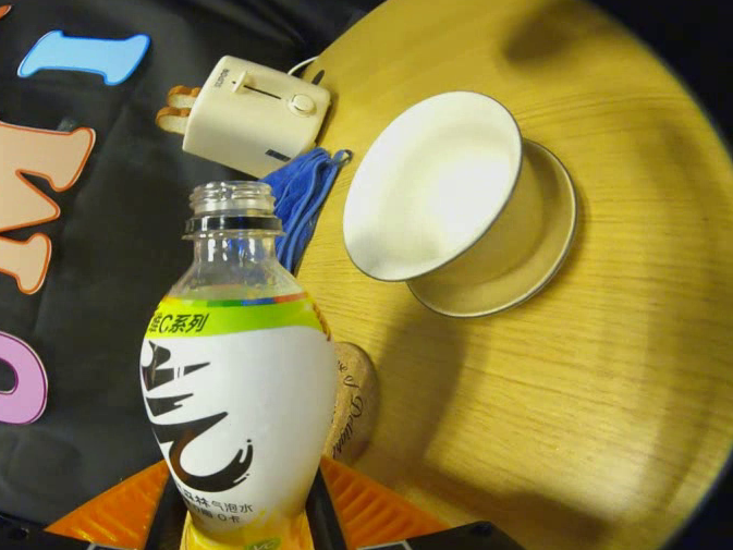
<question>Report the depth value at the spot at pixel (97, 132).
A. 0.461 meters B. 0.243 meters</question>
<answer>A</answer>
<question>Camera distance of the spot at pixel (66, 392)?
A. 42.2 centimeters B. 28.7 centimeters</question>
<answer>A</answer>
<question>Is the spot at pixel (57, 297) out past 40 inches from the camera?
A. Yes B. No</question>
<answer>B</answer>
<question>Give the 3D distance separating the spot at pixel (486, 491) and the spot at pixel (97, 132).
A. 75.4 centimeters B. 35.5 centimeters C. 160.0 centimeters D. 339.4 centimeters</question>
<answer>A</answer>
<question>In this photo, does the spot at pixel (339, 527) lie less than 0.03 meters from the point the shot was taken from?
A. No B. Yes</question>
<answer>A</answer>
